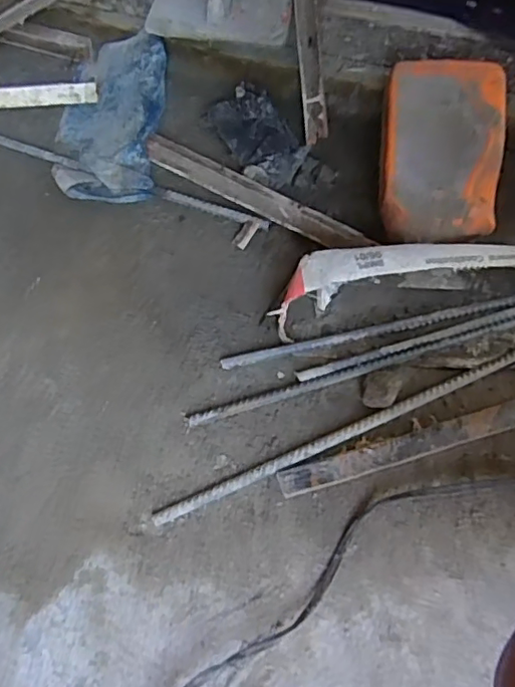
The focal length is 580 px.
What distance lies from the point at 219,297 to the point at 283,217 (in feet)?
0.363

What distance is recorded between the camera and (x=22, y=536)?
20.06 inches

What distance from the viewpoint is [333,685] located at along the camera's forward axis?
0.487 m

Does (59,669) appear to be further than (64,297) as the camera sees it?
No

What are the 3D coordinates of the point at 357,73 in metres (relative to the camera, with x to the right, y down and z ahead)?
(0.108, -0.305, 0.677)

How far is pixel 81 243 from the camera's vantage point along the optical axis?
634mm

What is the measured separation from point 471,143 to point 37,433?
514 mm

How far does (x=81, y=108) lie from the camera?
69.4 centimetres

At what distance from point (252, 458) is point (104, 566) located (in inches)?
6.49

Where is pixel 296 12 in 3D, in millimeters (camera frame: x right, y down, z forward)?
(37, -347, 620)

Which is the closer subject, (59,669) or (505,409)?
(59,669)

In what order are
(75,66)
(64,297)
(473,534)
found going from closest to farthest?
(473,534) → (64,297) → (75,66)

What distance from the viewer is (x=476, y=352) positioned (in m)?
0.609

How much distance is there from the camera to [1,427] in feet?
1.799

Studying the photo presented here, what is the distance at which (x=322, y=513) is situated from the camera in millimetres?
541

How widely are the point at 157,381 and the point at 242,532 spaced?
0.165m

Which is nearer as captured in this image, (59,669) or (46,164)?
(59,669)

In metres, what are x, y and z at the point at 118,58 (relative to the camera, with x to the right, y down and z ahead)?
(-0.168, -0.338, 0.676)

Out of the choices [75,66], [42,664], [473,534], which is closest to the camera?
[42,664]

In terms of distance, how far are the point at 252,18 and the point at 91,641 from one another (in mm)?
631

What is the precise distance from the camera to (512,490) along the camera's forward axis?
1.822 feet

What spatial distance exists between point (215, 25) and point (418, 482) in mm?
501

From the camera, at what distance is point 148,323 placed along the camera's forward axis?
599 mm
